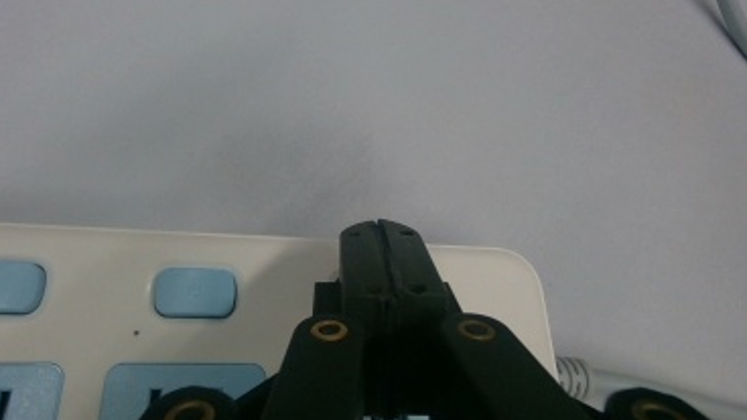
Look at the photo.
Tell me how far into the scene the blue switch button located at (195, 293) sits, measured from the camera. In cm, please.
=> 10.2 centimetres
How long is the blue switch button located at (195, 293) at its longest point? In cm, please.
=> 1.9 centimetres
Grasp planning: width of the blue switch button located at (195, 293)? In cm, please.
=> 1.1 centimetres
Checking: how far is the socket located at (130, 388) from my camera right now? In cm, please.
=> 9.4 centimetres
